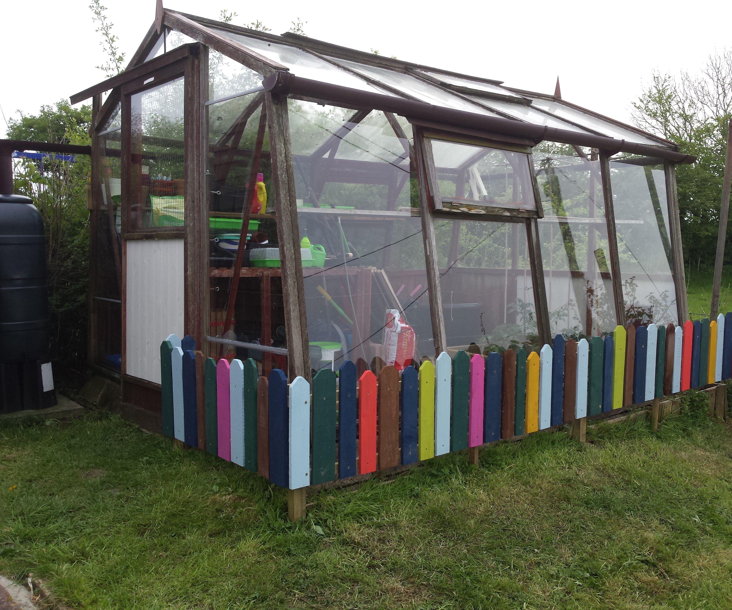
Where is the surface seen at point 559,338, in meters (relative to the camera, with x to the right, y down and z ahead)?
(1.44, 0.25, 4.71)

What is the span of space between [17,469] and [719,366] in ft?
20.1

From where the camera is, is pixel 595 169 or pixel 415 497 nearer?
pixel 415 497

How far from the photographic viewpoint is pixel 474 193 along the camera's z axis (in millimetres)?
4961

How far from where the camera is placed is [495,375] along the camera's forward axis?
434cm

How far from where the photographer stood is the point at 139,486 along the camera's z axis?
404 centimetres

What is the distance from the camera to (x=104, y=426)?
5.39 meters

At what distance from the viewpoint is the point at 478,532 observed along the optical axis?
3.47 meters

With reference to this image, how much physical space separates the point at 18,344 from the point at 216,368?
283 centimetres

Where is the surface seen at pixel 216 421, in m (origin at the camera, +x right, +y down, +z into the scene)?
(-0.93, 0.73, 3.96)

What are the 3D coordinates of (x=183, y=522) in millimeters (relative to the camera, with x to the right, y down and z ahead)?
(-1007, 1199, 3498)

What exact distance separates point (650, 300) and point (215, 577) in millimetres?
5118

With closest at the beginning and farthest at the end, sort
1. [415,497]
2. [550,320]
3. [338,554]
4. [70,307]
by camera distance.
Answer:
[338,554], [415,497], [550,320], [70,307]

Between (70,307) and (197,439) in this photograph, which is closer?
(197,439)

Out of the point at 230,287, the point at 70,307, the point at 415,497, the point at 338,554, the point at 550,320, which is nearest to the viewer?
the point at 338,554

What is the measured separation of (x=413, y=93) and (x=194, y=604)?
4.01 metres

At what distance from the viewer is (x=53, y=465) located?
447cm

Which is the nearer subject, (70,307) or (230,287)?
(230,287)

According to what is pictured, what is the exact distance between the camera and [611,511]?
3.78 metres

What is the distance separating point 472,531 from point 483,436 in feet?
3.15

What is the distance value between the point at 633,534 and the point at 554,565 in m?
0.63

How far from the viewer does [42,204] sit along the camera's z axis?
22.8 ft

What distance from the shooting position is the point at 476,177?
5016mm
